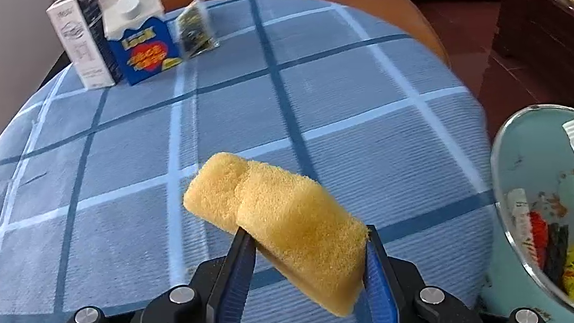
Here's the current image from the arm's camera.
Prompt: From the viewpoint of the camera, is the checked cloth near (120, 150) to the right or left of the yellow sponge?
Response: left

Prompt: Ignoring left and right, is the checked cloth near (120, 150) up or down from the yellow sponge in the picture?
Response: up

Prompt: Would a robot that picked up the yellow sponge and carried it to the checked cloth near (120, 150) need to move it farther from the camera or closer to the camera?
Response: farther

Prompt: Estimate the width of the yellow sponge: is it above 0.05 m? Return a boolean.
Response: false

